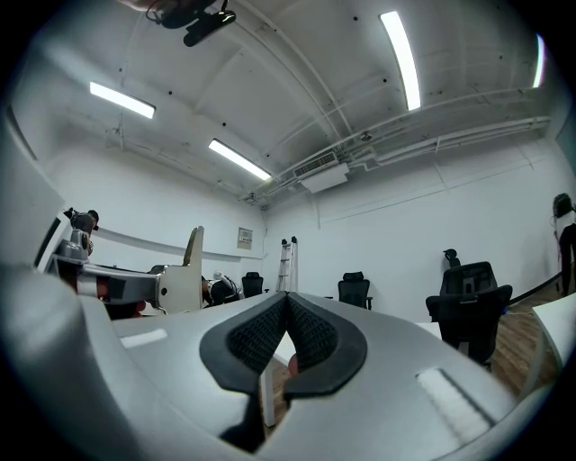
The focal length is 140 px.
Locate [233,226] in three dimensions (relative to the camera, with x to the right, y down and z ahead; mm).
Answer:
(-3816, -179, 9958)

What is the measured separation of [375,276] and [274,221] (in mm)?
8508

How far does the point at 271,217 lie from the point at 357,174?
7774 millimetres

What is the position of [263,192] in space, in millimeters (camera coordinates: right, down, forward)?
(-1652, -2907, 10555)

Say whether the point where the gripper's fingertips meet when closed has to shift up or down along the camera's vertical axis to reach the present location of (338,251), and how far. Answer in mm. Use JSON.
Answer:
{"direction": "down", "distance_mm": 1269}

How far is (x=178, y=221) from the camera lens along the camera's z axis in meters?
7.007

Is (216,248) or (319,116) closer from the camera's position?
(319,116)

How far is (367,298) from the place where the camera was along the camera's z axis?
3.883 m

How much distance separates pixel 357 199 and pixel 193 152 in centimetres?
1038.9

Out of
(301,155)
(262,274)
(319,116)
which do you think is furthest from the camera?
(262,274)

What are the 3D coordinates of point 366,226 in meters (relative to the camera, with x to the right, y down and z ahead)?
(4.510, -0.129, 6.777)

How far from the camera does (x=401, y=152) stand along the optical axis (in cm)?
469.5

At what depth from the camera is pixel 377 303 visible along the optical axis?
17.753 feet

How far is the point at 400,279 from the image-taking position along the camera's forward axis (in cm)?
501.7

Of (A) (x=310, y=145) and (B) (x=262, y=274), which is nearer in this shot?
(A) (x=310, y=145)

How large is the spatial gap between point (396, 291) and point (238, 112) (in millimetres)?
11273

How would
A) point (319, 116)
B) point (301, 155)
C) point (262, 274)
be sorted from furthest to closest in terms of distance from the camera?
point (262, 274)
point (301, 155)
point (319, 116)

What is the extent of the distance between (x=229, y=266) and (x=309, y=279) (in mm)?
5591

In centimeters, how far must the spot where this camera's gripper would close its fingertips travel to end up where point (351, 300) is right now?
651.2

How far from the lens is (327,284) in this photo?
295.30 inches

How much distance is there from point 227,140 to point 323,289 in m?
10.234

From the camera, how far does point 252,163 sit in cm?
634.3

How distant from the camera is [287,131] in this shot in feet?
21.024

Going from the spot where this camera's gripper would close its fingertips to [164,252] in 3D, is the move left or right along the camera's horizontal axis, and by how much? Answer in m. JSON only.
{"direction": "left", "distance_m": 6.702}

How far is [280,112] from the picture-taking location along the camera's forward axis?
538.7 cm

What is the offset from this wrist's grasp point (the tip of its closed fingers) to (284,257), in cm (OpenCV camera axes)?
(6.4, 207.8, 970.6)
